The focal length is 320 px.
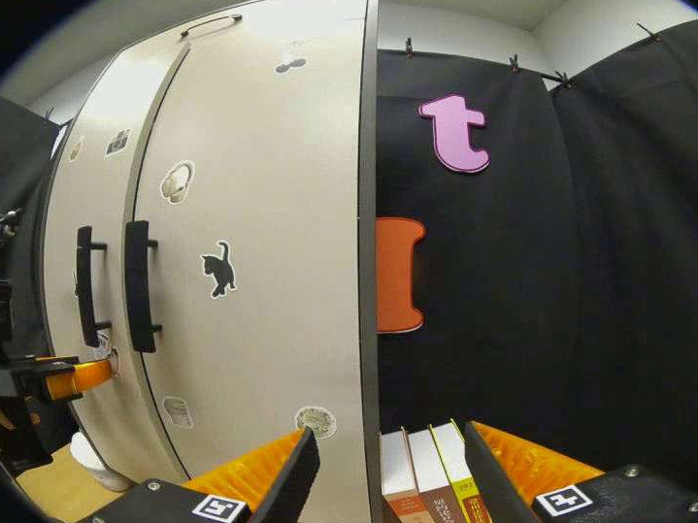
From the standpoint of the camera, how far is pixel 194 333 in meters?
0.290

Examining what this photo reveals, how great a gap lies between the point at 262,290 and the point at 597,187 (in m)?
0.926

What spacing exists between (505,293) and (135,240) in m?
0.788

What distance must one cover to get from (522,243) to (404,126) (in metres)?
0.492

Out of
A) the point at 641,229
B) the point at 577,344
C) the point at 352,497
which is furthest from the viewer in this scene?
the point at 577,344

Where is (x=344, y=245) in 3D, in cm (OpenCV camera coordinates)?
(-0.5, -1.7, 29.2)

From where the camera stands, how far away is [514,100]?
78.5cm

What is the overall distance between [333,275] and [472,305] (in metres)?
0.563

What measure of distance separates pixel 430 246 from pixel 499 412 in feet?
1.859

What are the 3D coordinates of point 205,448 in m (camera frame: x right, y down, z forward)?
(-0.188, 0.255, 0.286)

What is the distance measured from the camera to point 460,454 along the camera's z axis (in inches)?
12.20

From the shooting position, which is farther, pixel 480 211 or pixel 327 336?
pixel 480 211

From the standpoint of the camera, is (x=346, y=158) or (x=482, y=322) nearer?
(x=346, y=158)

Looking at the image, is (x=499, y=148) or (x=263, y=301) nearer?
(x=263, y=301)

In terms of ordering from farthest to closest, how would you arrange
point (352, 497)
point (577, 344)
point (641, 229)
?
point (577, 344) → point (641, 229) → point (352, 497)

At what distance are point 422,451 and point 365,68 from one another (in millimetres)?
568

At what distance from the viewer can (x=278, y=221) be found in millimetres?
294

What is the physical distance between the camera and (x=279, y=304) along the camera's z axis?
0.289 m

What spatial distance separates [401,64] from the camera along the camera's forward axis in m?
0.820

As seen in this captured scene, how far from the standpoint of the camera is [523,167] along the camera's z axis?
755 millimetres

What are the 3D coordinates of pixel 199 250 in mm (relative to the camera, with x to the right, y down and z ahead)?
(-155, -15, 294)

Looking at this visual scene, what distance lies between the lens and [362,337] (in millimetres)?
287

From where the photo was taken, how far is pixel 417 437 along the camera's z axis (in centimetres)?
38.8
